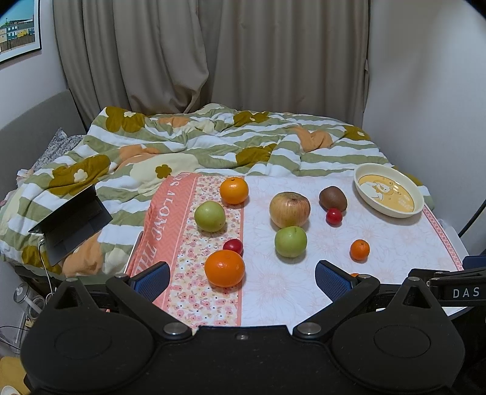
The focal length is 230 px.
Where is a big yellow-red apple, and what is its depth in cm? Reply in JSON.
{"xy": [289, 209], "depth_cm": 37.3}
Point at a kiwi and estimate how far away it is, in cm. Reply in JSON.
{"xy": [333, 198], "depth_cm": 42.8}
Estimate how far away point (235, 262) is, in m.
0.313
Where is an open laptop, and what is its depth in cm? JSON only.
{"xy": [71, 225], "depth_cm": 66.9}
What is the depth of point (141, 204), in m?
0.760
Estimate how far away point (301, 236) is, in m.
0.345
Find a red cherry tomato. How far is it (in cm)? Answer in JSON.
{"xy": [233, 246], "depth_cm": 35.9}
